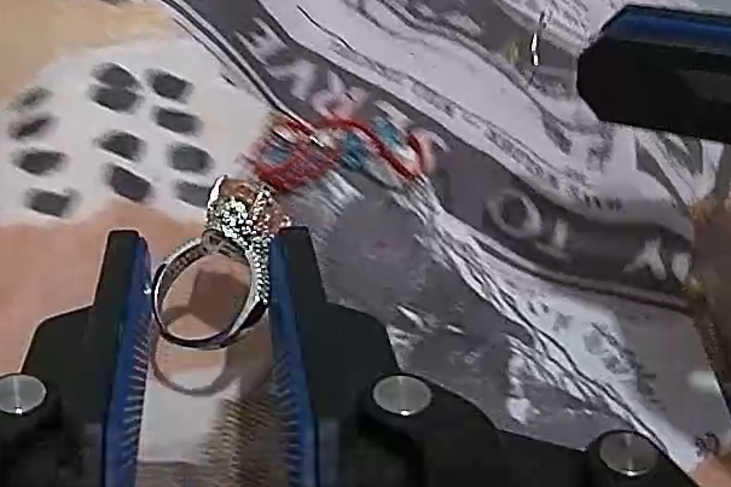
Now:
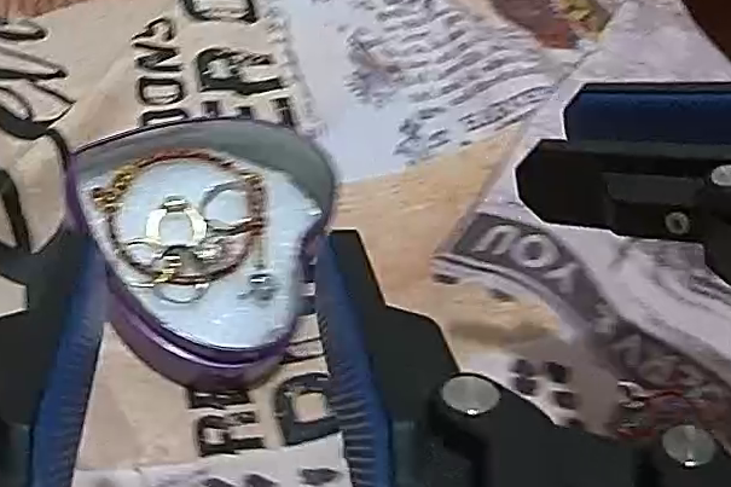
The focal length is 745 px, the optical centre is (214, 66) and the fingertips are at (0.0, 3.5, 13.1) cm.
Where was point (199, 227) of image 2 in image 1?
out of view
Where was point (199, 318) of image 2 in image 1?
out of view
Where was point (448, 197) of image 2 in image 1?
out of view
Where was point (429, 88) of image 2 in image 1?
out of view
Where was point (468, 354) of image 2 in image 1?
[49, 60]
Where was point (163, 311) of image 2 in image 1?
out of view
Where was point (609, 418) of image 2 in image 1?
[249, 150]
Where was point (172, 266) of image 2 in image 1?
out of view
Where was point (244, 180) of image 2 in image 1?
out of view
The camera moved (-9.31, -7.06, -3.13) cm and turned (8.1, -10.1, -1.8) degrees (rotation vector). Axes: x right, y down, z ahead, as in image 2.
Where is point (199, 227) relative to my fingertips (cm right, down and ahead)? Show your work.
Same point in image 1: out of view, so can't triangulate
Depth ≈ 26.4 cm
Right of the camera = (x − centre x) × depth / focal length = (199 − 214) × 26.4 / 745 = -0.5 cm
Down from the camera = (y − centre y) × depth / focal length = (227 − 66) × 26.4 / 745 = 5.7 cm
From the fingertips = (right, down, depth) − fingertips = (-0.5, 5.7, 26.4) − (0.0, 3.5, 13.1) = (-0.5, 2.2, 13.3) cm
Between the fingers? no
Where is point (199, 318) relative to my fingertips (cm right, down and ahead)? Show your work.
Same point in image 1: out of view, so can't triangulate
Depth ≈ 23.5 cm
Right of the camera ≈ -0.5 cm
Down from the camera ≈ 8.3 cm
From the fingertips = (right, down, depth) − fingertips = (-0.5, 8.3, 23.5) − (0.0, 3.5, 13.1) = (-0.5, 4.8, 10.4) cm
Between the fingers? no
